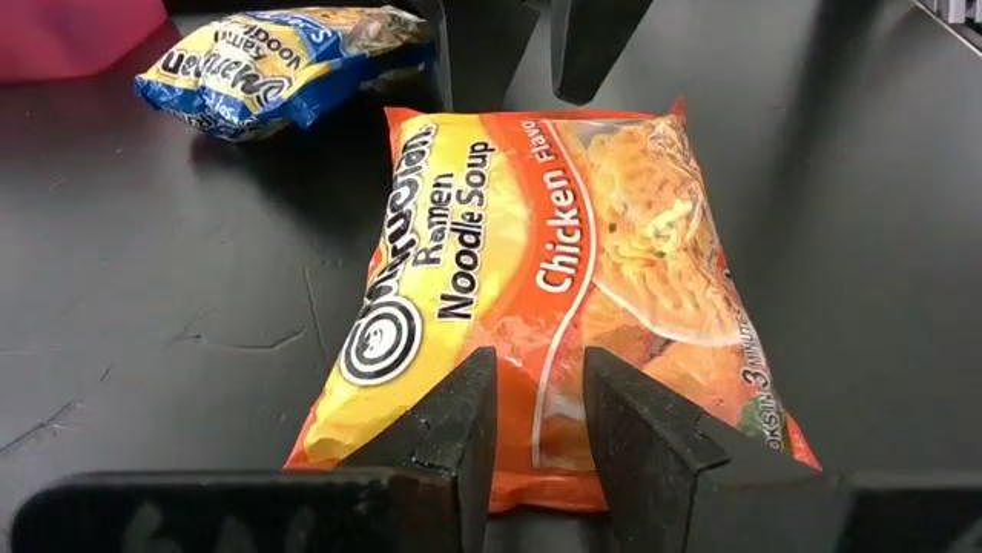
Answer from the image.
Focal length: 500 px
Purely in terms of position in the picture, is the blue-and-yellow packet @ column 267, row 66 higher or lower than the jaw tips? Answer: higher
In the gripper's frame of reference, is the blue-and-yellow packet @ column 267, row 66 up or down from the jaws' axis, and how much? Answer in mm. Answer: up: 70mm
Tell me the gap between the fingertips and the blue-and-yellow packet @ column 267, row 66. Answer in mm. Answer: 191mm
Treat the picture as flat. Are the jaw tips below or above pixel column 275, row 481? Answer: above
